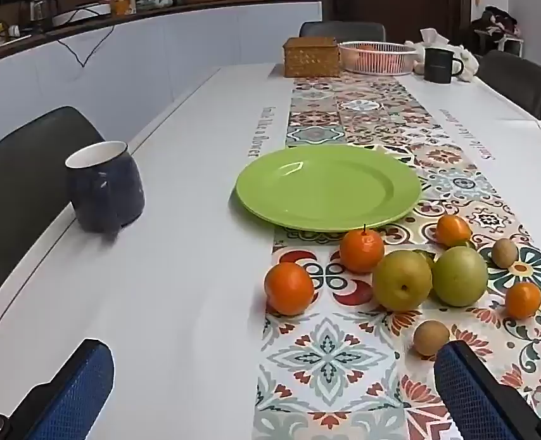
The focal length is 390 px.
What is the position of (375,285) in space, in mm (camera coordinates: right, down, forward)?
(83, 51, 297)

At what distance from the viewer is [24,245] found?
45.3 centimetres

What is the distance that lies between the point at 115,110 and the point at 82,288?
1.379m

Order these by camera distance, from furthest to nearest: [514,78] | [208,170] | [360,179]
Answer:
[514,78], [208,170], [360,179]

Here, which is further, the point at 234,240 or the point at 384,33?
the point at 384,33

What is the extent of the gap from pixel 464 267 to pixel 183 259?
0.266 m

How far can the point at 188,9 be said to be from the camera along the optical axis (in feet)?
6.465

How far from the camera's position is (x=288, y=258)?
37.8 centimetres

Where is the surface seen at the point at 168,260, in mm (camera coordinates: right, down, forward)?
(-104, 41, 387)

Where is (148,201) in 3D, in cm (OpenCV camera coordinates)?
(-16.1, -2.4, 49.9)

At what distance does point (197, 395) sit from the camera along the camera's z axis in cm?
25.0

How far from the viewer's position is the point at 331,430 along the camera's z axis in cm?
22.1

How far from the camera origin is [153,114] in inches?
75.96

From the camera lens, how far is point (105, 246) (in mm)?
415

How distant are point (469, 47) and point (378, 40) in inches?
45.86

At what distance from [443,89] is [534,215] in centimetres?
66.6

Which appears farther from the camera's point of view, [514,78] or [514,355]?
[514,78]

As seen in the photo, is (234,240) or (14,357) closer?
(14,357)

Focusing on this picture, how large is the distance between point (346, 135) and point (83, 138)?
1.551 ft

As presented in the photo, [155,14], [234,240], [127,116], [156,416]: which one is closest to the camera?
[156,416]

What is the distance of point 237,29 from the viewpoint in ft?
6.626

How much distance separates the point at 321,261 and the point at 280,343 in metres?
0.107

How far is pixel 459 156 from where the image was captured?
566 millimetres
